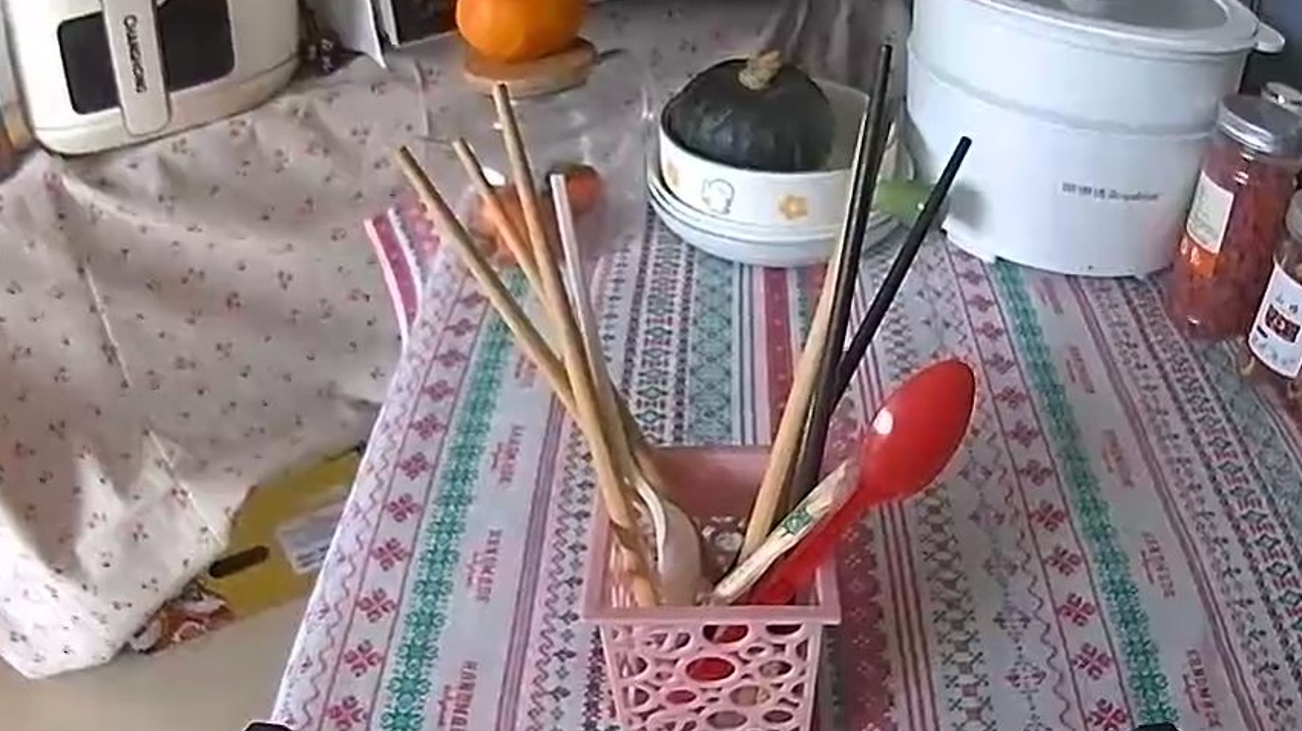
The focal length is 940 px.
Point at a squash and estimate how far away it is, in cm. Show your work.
Position in the image: (758, 109)
Edges: (673, 99), (833, 119)
Size in the image = √((833 - 673)² + (119 - 99)²) = 161 px
Real size ≈ 10.1 cm
Distance = focal length · real size / size in the image = 940 · 10.1 / 161 = 59.0 cm
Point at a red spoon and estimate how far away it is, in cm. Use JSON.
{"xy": [911, 442], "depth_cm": 25.5}
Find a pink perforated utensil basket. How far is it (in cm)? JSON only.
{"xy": [707, 684], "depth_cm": 31.1}
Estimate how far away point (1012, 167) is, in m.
0.534
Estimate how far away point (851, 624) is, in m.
0.398
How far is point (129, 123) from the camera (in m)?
0.511
